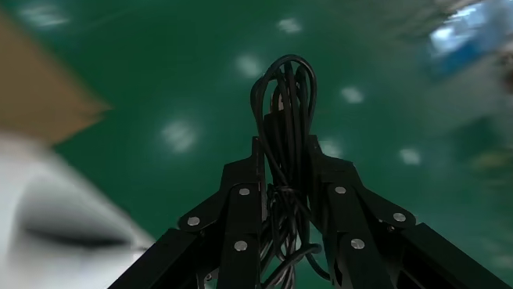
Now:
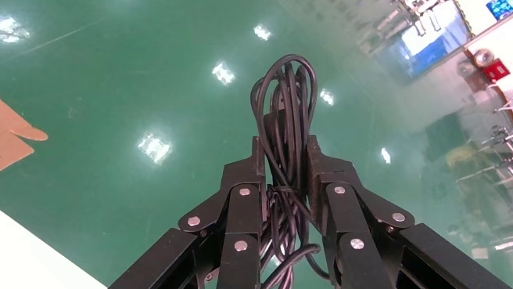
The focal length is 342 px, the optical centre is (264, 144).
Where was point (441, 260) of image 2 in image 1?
on the gripper
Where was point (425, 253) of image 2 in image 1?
on the gripper
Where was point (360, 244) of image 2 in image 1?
on the gripper
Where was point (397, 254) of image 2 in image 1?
on the gripper
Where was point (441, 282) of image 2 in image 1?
on the gripper
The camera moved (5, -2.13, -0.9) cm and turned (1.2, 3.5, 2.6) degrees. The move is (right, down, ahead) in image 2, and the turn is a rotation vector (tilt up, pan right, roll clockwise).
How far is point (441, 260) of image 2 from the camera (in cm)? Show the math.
Same point in image 1: it moves with the camera, so can't triangulate
Depth ≈ 8.2 cm
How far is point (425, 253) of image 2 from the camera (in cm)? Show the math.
Same point in image 1: it moves with the camera, so can't triangulate
Depth ≈ 8.4 cm
